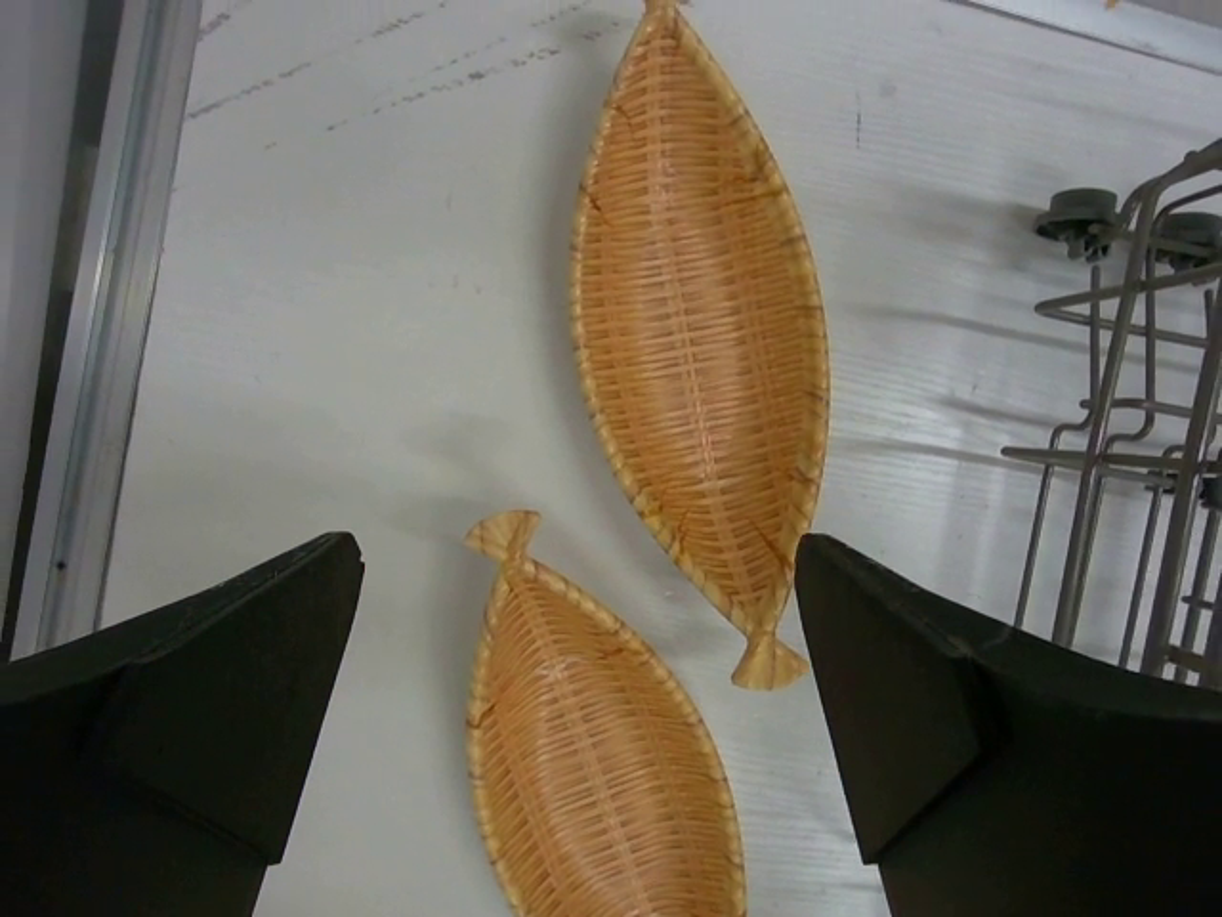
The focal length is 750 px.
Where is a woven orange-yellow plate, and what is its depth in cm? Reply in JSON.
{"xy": [604, 807], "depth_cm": 34.2}
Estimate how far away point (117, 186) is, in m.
0.343
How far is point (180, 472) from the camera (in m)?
0.321
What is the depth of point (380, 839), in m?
0.338
